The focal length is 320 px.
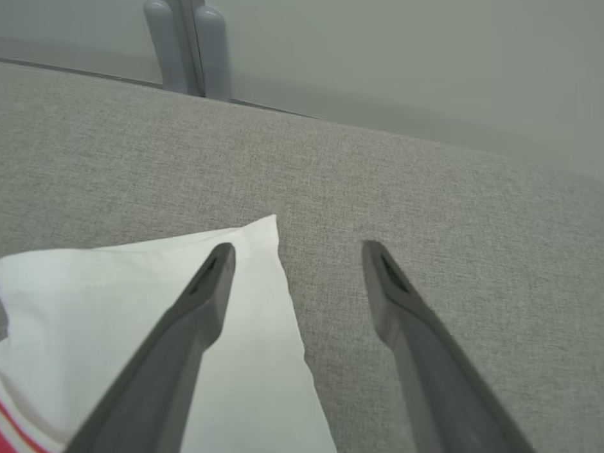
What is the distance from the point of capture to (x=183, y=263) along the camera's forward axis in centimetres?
15.3

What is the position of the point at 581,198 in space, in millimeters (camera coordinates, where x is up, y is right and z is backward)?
(20, 201, -233)

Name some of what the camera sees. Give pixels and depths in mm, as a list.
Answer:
- pale wall (453,73): 436 mm

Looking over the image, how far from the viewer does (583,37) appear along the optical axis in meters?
0.367

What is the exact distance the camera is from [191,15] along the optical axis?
1.331 feet

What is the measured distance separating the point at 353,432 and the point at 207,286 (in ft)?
0.349

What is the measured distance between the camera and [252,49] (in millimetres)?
441

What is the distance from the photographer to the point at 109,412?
5.4 centimetres

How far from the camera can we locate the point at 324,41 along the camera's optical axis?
41.6 cm

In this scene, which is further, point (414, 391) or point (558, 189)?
point (558, 189)

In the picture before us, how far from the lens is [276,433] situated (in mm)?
136

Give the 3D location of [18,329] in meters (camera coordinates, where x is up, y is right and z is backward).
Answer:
(-0.043, -0.118, -0.123)

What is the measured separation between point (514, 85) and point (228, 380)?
1.692ft

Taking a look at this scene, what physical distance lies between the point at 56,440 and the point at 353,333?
132mm

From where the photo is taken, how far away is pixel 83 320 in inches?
5.11

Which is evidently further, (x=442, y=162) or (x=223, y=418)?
(x=442, y=162)

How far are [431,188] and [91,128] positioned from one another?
212 mm

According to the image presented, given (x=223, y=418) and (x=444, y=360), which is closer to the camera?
(x=444, y=360)
